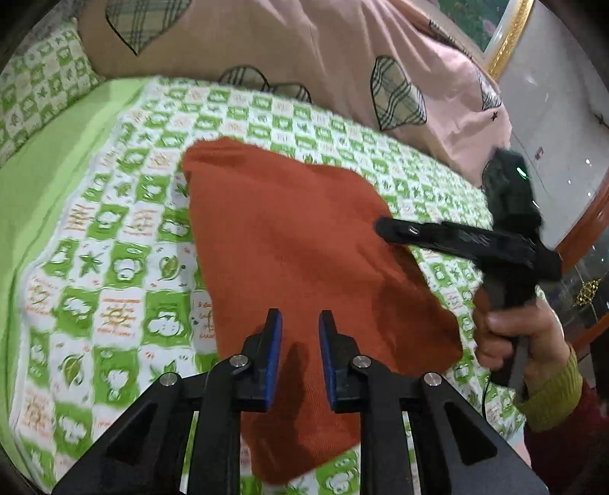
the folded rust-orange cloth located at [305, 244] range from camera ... 19.7 centimeters
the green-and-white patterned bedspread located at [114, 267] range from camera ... 15.4 centimeters
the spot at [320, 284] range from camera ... 18.3 centimeters
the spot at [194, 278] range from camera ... 18.2 centimeters
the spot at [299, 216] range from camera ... 21.5 centimeters
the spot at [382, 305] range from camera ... 19.9 centimeters
